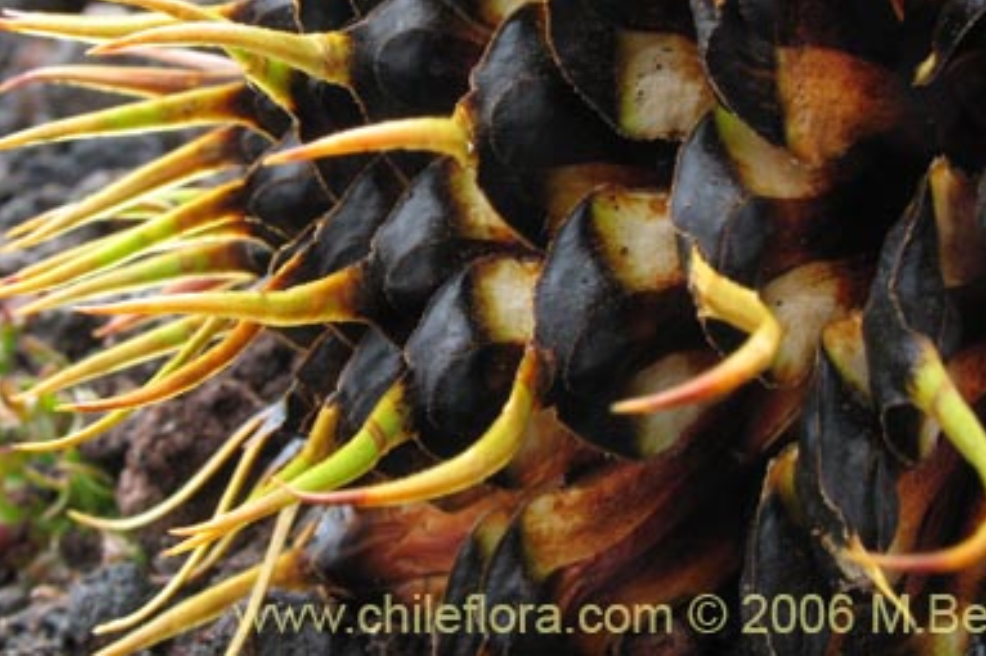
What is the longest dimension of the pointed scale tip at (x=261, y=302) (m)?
~0.028 metres
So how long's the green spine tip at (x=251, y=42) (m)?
~0.026 metres
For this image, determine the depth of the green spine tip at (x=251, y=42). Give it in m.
~0.245 metres
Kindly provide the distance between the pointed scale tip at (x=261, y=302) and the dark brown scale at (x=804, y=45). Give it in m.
~0.058 metres
